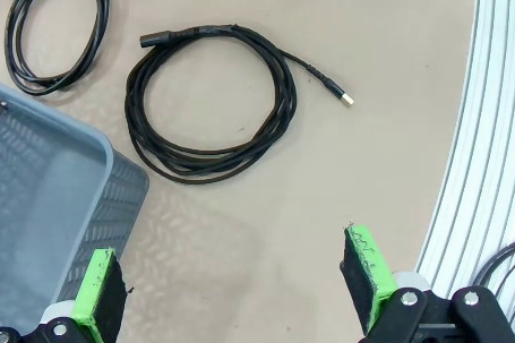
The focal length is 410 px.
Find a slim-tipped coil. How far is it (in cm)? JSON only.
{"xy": [130, 103], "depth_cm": 40.2}
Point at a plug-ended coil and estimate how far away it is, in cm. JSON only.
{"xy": [9, 36], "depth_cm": 43.2}
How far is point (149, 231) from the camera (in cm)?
38.5
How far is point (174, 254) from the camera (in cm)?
37.7
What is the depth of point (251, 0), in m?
0.43
